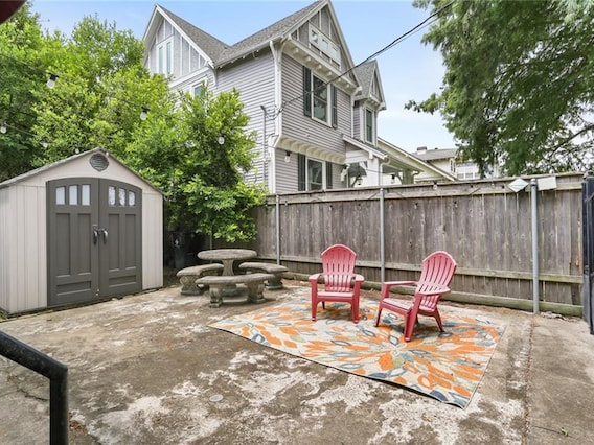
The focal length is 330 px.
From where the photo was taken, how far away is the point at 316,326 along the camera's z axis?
4056 mm

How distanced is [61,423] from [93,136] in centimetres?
1040

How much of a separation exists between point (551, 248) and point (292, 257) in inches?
174

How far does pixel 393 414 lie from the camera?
2.21 metres

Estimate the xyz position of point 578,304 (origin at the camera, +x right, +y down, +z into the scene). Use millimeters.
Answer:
(3722, 1082, 4338)

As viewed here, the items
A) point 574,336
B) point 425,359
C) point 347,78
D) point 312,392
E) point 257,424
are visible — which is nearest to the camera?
point 257,424

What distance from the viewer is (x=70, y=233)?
16.8ft

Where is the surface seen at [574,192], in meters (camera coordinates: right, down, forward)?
(3.65, -0.39, 4.32)

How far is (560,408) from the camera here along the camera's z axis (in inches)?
88.3

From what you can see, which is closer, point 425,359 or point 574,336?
point 425,359

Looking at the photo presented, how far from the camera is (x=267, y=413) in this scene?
225 cm

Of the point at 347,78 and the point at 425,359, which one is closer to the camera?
the point at 425,359

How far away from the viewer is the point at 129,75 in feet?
35.2

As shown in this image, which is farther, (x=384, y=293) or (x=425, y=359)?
(x=384, y=293)

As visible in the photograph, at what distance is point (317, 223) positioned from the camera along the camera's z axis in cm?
671

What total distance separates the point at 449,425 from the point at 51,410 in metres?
2.13

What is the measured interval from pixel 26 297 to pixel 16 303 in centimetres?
13

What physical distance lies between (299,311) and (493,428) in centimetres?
289

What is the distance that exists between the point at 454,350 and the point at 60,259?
5.43 m

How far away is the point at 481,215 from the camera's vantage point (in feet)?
16.3

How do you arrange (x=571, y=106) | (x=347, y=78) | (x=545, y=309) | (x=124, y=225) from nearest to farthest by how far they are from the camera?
(x=545, y=309) < (x=124, y=225) < (x=571, y=106) < (x=347, y=78)

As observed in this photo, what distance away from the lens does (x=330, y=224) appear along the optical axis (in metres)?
6.54

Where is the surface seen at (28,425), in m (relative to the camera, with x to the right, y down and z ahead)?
(-1.71, 1.30, 2.15)
